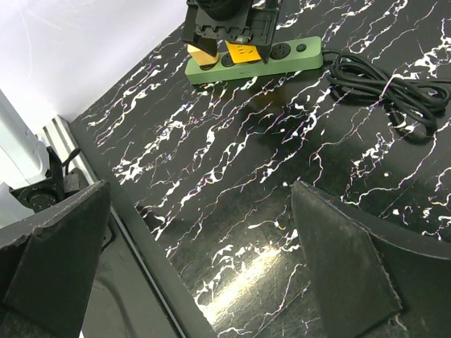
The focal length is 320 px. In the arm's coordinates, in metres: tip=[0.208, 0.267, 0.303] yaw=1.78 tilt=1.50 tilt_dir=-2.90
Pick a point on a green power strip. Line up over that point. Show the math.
Green power strip: at (305, 56)
Going straight down, the gripper lands at: (304, 297)
Error right in the image ≈ 0.073 m
Error up in the image ≈ 0.340 m
Image right, in the arm's axes = (cos(yaw), sin(yaw)) = (cos(1.78), sin(1.78)) = (-0.208, 0.978)
Image up, in the arm's axes = (-sin(yaw), cos(yaw)) = (-0.978, -0.208)
Move = error right · image right + error up · image up = 0.073 · (-0.208, 0.978) + 0.340 · (-0.978, -0.208) = (-0.348, 0.001) m
Goal = tip + move = (0.208, 0.267) + (-0.348, 0.001) = (-0.140, 0.268) m
Length of the move = √((-0.348)² + 0.001²) = 0.348 m
Lined up to begin with (within 0.02 m)? 0.348 ≥ 0.02, so no
